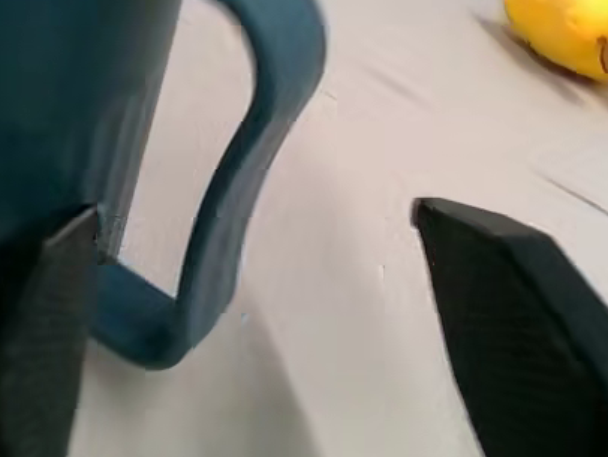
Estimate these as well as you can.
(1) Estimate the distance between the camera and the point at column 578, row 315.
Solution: Roughly 0.068 meters.
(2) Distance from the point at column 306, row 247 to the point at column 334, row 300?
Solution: Roughly 0.019 meters.
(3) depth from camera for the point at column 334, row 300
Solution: Roughly 0.167 meters.
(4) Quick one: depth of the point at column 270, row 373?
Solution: Roughly 0.141 meters.
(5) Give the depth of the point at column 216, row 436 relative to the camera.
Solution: Roughly 0.124 meters.
